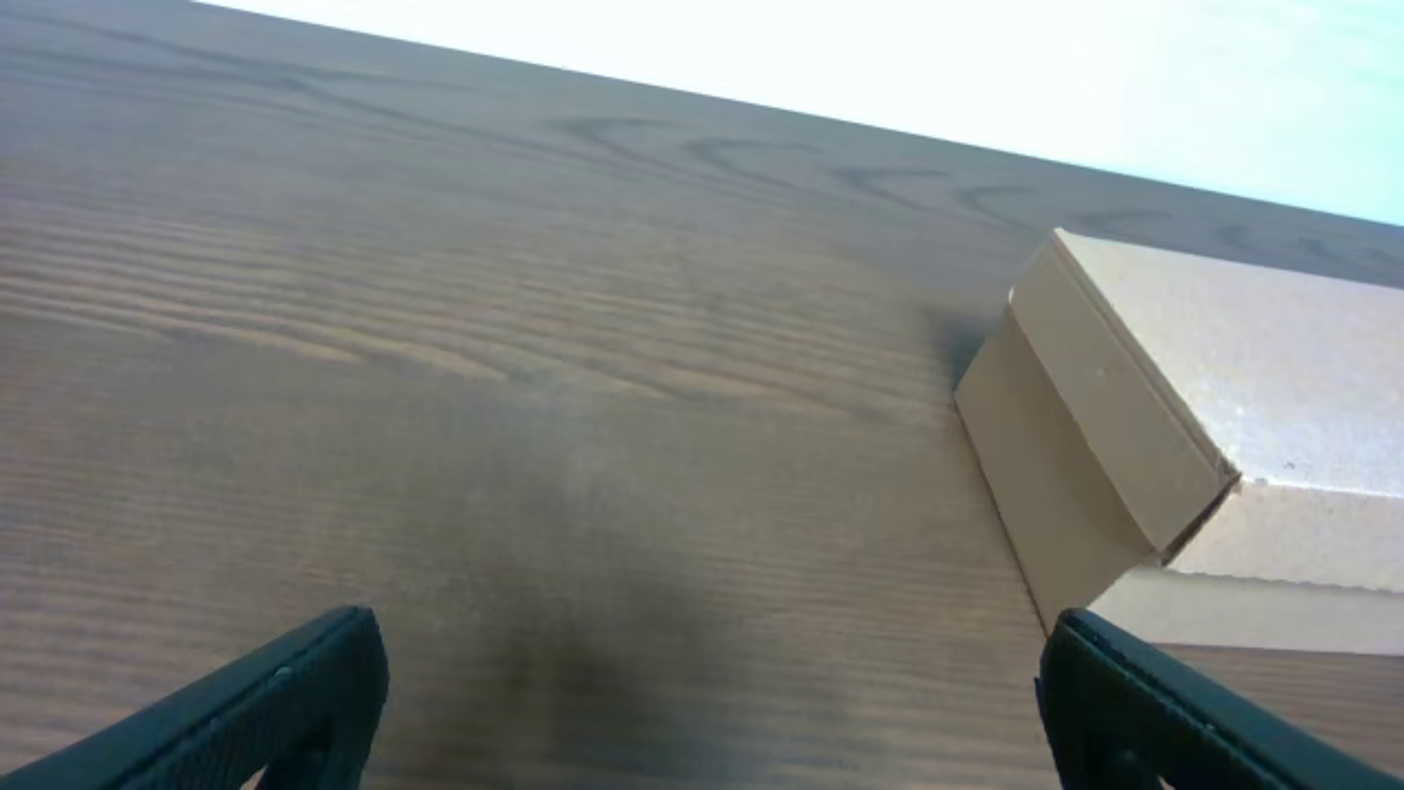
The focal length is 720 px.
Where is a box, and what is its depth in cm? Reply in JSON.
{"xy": [1181, 387], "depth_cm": 22.3}
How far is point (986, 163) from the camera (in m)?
0.591
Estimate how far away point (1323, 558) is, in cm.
22.5
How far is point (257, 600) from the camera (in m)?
0.223
